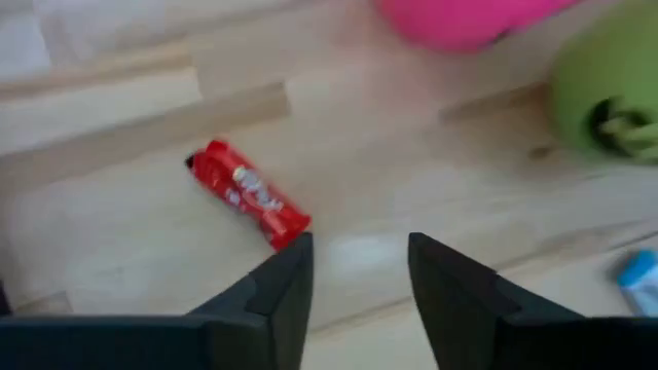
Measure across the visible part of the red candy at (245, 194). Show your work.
Real size ≈ 2.5 cm
Edges: (234, 207), (261, 177)
Size in the image = √((261 − 234)² + (207 − 177)²) = 40 px
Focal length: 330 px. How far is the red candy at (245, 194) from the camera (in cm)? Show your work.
Depth = focal length × real size / size in the image = 330 × 2.5 / 40 = 20.6 cm
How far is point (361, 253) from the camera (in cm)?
22.5
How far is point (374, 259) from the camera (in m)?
0.226
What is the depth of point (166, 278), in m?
0.214
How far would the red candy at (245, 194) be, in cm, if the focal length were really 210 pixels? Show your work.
Depth = focal length × real size / size in the image = 210 × 2.5 / 40 = 13.1 cm
